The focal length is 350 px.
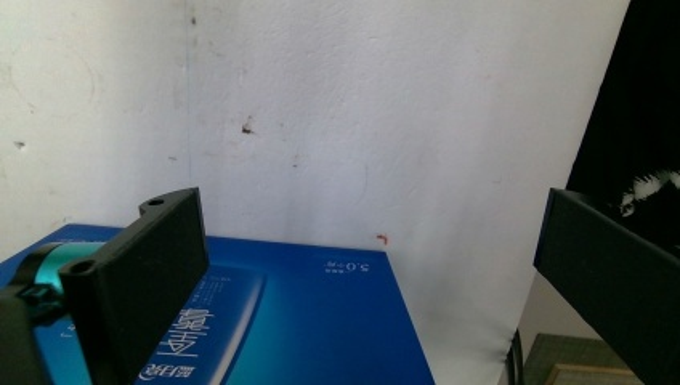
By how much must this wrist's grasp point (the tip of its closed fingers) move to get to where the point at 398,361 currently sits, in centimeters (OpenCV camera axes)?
(2.0, 7.8, 6.1)

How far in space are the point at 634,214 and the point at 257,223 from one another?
39.6cm

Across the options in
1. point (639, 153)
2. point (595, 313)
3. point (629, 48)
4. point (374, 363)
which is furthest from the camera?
point (639, 153)

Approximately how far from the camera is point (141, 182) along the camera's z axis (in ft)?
0.838

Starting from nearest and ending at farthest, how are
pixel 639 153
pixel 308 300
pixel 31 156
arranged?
pixel 308 300, pixel 31 156, pixel 639 153

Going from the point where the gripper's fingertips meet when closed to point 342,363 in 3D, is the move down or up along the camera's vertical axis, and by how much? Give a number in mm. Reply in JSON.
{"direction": "down", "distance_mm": 75}

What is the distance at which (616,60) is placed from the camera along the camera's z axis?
0.845 feet

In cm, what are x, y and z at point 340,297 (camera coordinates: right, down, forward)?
(0.0, 6.6, 21.9)

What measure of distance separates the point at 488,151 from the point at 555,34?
0.093 metres

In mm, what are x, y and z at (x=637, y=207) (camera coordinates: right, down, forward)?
(319, 16, 370)

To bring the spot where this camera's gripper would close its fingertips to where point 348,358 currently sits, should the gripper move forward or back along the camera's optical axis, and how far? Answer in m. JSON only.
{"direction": "forward", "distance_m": 0.058}

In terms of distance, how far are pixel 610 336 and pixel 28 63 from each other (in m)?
0.321

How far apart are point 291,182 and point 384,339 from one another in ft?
0.431

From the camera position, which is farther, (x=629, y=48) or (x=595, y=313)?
(x=629, y=48)

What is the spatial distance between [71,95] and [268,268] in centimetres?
17.7

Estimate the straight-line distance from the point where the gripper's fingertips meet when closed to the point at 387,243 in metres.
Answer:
0.182

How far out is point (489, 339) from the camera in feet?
1.099

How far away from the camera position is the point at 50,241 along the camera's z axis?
0.233 metres

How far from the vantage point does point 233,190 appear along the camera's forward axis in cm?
26.3

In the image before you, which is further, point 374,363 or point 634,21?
point 634,21

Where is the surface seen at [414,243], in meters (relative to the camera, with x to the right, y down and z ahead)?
(0.062, 0.042, 0.292)

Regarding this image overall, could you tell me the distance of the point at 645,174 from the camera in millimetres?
355

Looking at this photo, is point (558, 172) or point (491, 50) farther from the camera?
point (558, 172)

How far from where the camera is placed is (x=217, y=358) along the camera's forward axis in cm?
16.0

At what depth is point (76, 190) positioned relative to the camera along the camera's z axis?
0.253m

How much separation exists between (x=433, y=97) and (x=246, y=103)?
134 mm

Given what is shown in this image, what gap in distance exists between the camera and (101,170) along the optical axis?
25.0 cm
